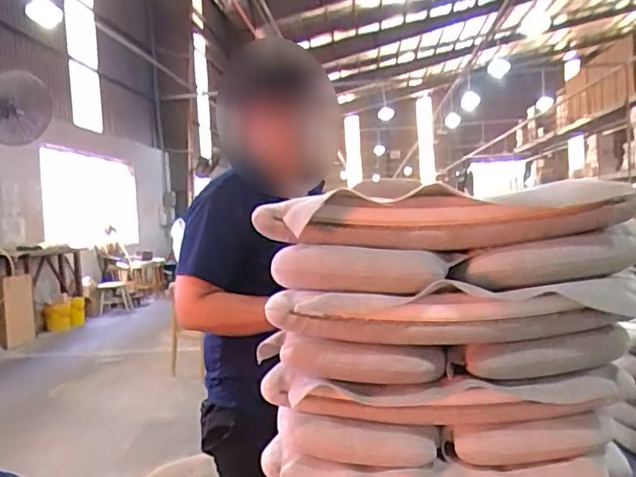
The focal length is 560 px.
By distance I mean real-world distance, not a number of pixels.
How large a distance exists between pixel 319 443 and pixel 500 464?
0.21 meters

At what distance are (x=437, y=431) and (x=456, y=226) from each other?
264 mm

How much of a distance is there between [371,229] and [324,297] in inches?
3.77

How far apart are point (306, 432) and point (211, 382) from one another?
30.85 inches

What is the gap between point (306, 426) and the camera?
67.9 cm

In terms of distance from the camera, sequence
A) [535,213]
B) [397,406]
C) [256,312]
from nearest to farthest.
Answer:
[535,213] → [397,406] → [256,312]

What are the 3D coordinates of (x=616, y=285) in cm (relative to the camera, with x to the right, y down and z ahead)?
(31.8, 5.0, 58.9)

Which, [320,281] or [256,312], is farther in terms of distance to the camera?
[256,312]

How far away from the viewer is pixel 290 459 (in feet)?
2.27

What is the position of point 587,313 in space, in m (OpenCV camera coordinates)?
(0.288, 0.080, 0.590)

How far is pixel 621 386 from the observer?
62.2cm

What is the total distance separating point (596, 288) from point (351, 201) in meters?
0.28

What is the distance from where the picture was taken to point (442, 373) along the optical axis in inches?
26.78

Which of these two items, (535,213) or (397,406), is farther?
(397,406)

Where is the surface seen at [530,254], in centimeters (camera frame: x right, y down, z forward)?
(23.2, 1.7, 60.2)

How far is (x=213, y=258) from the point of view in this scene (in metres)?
1.36

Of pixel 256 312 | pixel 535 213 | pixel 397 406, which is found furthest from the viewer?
pixel 256 312

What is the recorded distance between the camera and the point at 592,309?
0.59 metres

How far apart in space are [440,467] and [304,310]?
0.875 ft

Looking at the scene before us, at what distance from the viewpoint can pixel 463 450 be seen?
26.50 inches

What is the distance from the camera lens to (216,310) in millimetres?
1252

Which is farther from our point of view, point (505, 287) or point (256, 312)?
point (256, 312)

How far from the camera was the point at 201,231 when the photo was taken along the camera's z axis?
1328 mm
